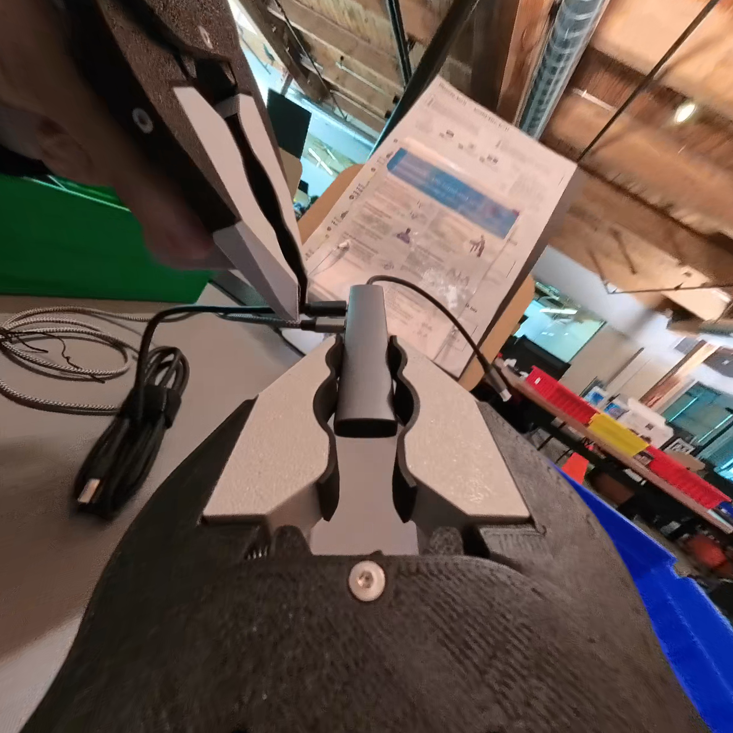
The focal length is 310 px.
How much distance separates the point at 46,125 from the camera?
0.365 feet

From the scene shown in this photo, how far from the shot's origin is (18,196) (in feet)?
0.700

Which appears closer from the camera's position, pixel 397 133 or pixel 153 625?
pixel 153 625

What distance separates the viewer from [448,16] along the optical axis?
2.279 ft

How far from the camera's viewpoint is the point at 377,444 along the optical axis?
38.8cm

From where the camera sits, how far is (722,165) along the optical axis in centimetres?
308.7

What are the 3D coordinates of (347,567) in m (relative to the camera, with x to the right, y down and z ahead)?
(-0.003, 0.034, 0.051)

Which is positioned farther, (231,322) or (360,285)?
(231,322)

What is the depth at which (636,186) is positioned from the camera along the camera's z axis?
161.69 inches

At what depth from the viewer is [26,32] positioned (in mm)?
85

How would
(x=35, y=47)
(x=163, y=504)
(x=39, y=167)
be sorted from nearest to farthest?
(x=163, y=504)
(x=35, y=47)
(x=39, y=167)

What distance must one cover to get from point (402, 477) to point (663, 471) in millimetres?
2266

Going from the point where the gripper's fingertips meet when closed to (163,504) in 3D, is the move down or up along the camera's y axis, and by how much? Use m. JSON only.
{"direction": "down", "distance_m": 0.043}

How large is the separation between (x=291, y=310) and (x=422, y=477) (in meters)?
0.121

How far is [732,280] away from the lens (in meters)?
4.183

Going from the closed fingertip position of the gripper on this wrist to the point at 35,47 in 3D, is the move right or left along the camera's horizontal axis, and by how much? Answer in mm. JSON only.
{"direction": "left", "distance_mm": 94}

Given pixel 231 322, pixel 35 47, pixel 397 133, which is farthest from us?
pixel 397 133

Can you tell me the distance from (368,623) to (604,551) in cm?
4.6

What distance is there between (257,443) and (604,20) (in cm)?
383.0

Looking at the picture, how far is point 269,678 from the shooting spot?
0.040 m

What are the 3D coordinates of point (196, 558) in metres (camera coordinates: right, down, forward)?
(-0.031, 0.035, 0.056)

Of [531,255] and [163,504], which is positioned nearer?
[163,504]

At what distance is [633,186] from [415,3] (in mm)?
3563

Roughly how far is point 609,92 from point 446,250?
14.561 feet

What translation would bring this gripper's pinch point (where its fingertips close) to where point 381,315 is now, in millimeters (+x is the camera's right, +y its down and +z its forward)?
(8, -11, 3)

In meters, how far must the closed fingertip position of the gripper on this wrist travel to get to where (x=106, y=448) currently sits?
0.167

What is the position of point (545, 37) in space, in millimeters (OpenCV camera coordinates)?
(1409, -2593, 2422)
